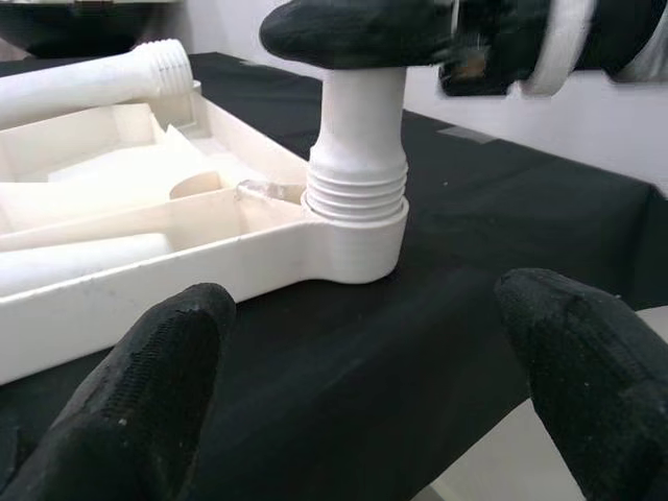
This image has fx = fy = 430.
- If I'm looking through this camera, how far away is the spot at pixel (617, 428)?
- About 62 mm.
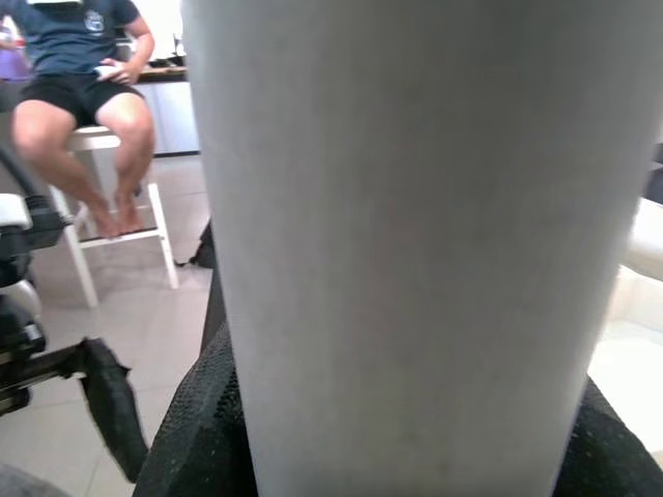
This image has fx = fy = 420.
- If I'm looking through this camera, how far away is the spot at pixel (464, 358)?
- About 50 mm.
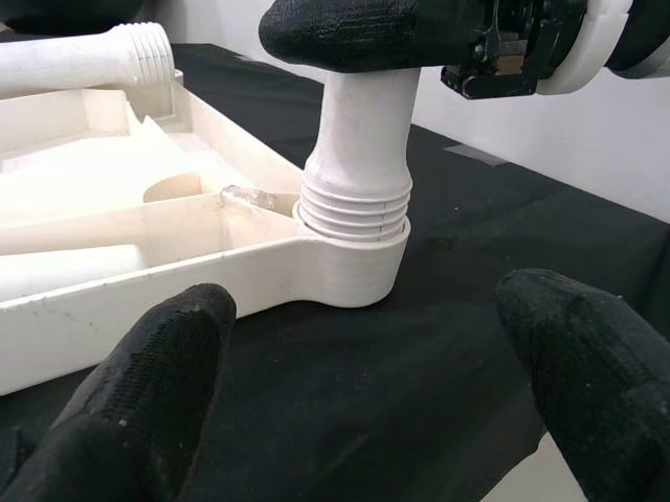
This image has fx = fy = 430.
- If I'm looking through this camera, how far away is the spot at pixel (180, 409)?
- About 69 mm.
